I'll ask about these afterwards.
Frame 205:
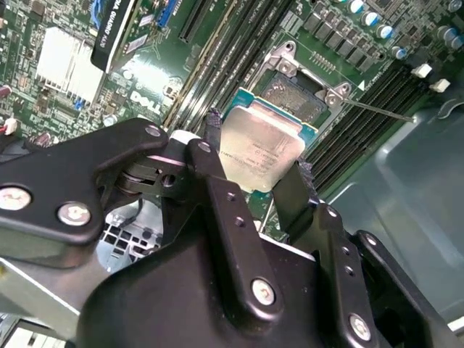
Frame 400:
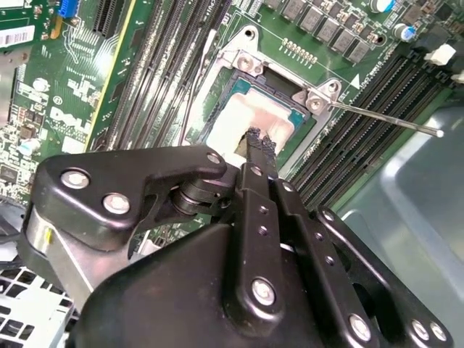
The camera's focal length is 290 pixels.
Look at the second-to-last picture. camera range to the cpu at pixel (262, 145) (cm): 14.2
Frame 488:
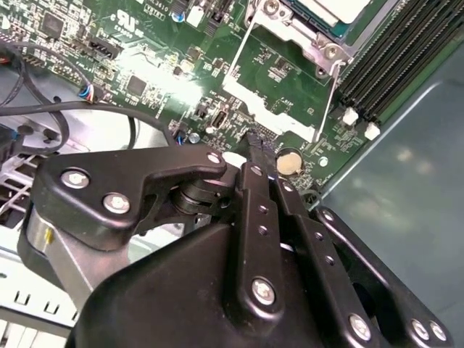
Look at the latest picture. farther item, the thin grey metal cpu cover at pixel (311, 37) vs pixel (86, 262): thin grey metal cpu cover at pixel (311, 37)
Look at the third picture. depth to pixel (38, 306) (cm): 18.9
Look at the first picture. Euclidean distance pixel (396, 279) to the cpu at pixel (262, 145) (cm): 7.8
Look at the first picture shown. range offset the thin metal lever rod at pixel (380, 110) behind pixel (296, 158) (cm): 8.2
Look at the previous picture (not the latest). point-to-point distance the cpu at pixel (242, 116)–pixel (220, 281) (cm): 11.5
